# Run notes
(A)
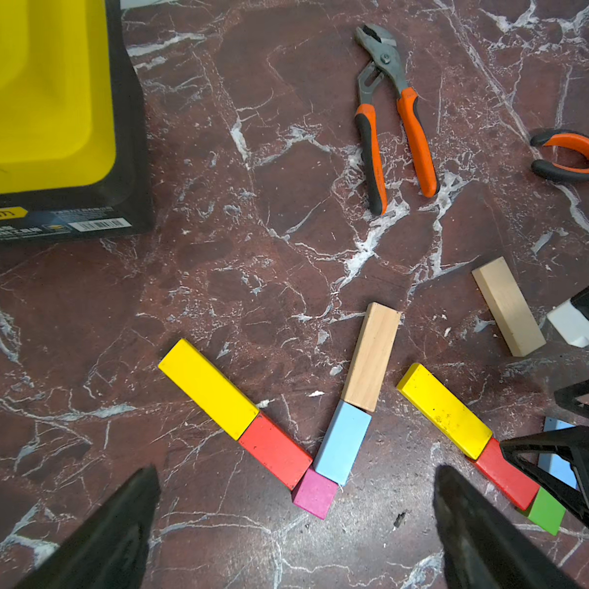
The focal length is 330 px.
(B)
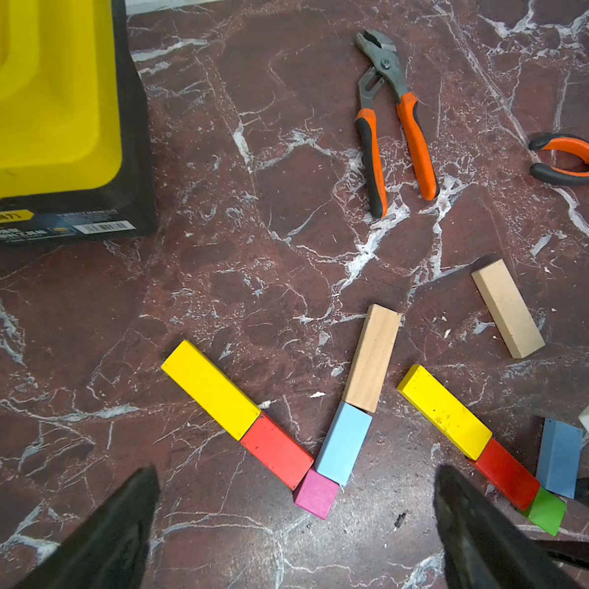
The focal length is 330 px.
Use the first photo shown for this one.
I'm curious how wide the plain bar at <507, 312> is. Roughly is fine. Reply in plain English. It measures about 35 millimeters.
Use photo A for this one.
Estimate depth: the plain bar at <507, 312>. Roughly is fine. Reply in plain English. Its depth is about 325 millimeters.
